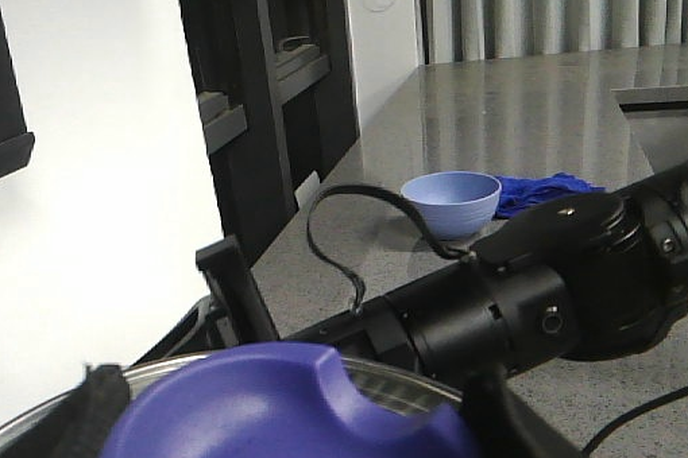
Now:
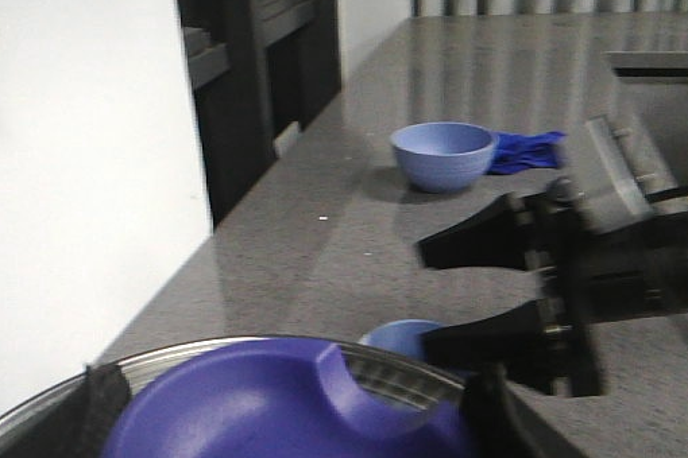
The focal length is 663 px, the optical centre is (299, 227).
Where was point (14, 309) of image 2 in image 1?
[55, 372]
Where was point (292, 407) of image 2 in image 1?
moved
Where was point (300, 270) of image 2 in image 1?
[317, 321]
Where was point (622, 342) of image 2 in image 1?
[624, 379]
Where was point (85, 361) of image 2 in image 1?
hidden
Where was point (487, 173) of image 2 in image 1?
[494, 218]
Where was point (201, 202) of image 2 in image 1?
hidden
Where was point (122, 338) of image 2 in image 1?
hidden
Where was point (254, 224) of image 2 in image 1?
[274, 278]
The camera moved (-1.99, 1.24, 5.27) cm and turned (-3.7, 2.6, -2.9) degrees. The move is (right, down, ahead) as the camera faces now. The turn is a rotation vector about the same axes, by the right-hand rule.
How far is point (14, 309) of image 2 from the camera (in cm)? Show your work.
In image 1: (55, 372)
Lens distortion: small
Without the rotation = (55, 372) rotated by (3.7, -2.6, 2.9) degrees = (17, 317)
Disparity in y = 317 - 309 = 8 px, too small to triangulate
Depth by eye ≈ 51.1 cm
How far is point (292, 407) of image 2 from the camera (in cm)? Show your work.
In image 1: it moved, so can't triangulate
Depth by eye ≈ 9.8 cm
